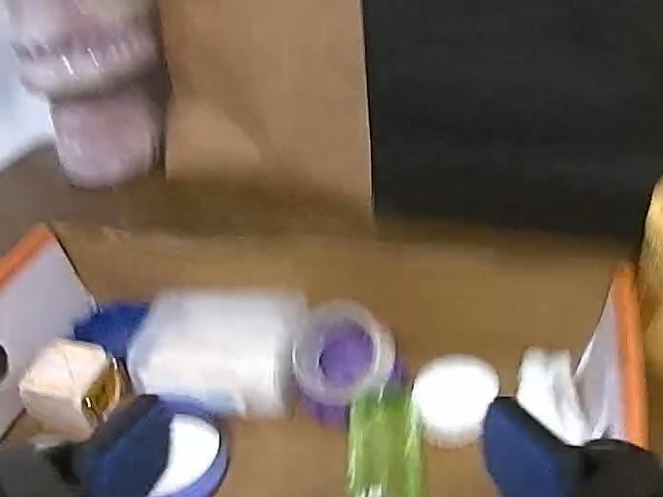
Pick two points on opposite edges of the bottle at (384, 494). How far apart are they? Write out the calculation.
Real size ≈ 3.2 cm
Opposite edges: (346, 494), (424, 494)
Size in the image = 424 - 346 = 78 px
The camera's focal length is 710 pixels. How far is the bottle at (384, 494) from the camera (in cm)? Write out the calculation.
Depth = focal length · real size / size in the image = 710 · 3.2 / 78 = 29.1 cm
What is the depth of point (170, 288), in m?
0.408
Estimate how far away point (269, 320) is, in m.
0.360
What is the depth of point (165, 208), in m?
0.566
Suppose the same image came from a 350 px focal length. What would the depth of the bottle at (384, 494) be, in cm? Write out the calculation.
Depth = focal length · real size / size in the image = 350 · 3.2 / 78 = 14.4 cm
